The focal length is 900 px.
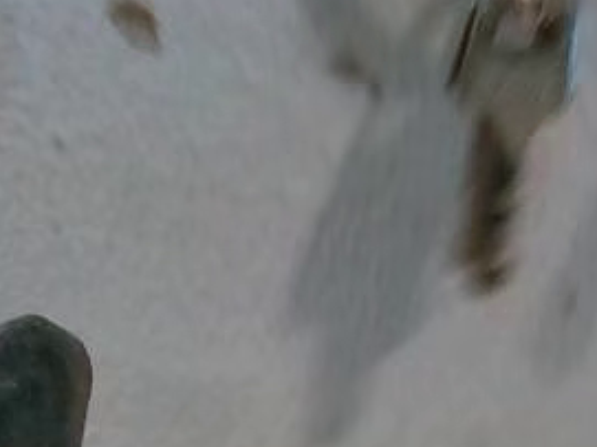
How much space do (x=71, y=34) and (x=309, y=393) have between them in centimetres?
7.5

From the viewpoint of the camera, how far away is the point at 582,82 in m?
0.130

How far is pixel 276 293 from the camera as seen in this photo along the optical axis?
0.157m

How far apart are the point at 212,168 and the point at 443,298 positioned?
4.4cm

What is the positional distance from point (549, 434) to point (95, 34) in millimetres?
103

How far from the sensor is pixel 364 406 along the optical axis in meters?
0.162

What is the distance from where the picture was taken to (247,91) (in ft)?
0.474

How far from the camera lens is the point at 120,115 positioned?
15.1cm

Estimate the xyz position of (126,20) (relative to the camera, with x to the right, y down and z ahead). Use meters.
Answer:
(-0.027, -0.032, 0.145)

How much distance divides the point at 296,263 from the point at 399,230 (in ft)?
0.063

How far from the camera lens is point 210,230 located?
15.6cm

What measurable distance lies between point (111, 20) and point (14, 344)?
73mm

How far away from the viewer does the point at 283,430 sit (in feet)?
0.553

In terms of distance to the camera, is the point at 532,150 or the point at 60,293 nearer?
the point at 532,150

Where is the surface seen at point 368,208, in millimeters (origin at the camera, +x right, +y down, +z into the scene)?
(11, -2, 147)

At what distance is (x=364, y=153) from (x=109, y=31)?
0.045 metres

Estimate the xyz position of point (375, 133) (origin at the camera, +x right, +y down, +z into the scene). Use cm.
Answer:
(1.2, -1.4, 14.1)

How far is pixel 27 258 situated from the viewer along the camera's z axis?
166 millimetres

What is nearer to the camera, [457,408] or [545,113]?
[545,113]

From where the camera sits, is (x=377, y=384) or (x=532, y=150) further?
(x=377, y=384)

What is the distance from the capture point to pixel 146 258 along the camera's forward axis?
0.161 meters
